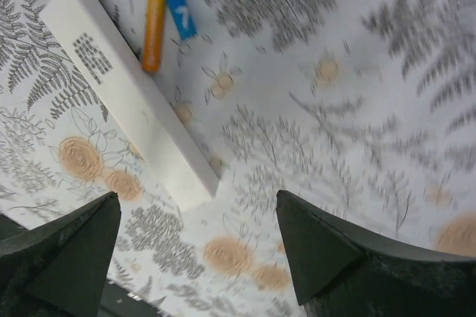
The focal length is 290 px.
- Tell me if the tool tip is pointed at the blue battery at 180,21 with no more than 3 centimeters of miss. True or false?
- false
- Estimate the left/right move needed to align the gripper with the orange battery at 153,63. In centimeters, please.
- The lateral shift required before the jaws line up with the orange battery at 153,63 is 2.9 centimeters to the left.
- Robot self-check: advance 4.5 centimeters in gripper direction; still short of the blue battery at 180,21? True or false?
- true
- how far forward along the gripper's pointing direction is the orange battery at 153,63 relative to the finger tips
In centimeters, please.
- Depth-wise, along the approach, the orange battery at 153,63 lies in front of the fingers by 8.1 centimeters.
